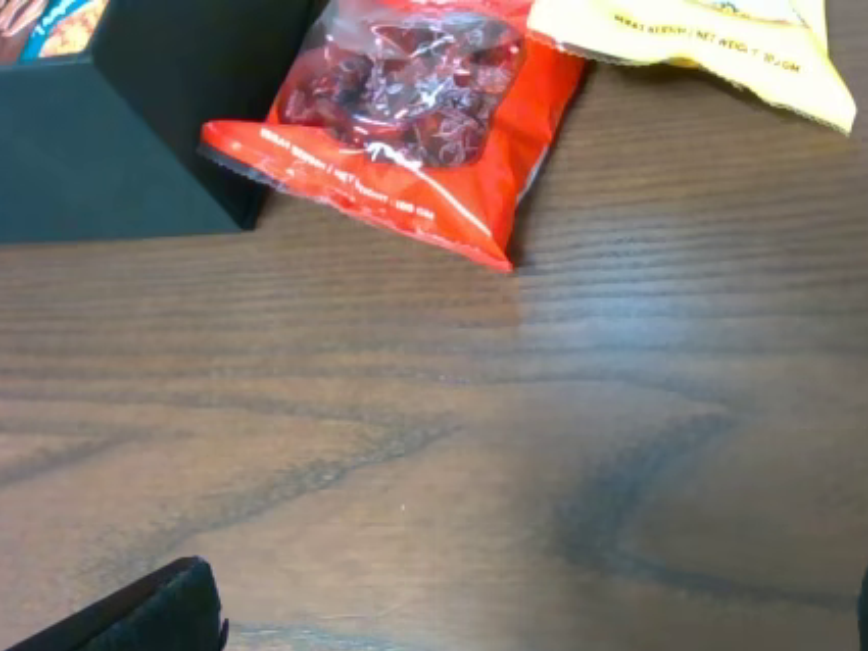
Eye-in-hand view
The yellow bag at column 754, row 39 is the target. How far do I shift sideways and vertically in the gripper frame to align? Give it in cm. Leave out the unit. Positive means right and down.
(7.0, -7.8)
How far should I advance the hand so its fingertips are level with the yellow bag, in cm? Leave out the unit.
16.2
